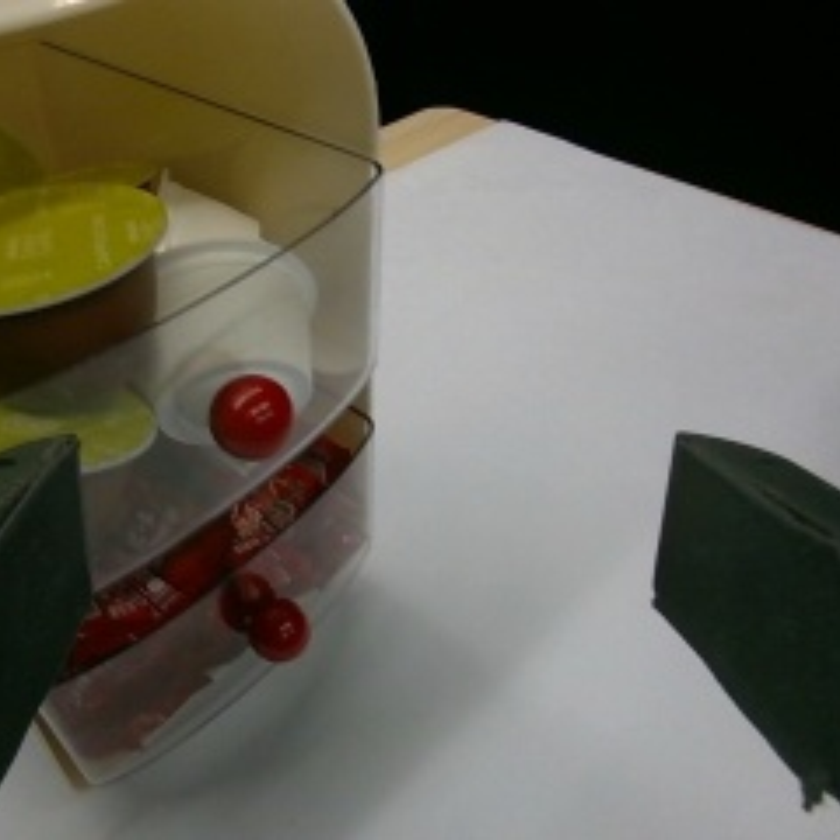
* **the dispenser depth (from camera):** 15.8 centimeters
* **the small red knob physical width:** 1.6 centimeters
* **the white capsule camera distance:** 14.7 centimeters
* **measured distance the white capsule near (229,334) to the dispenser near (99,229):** 3.8 centimeters
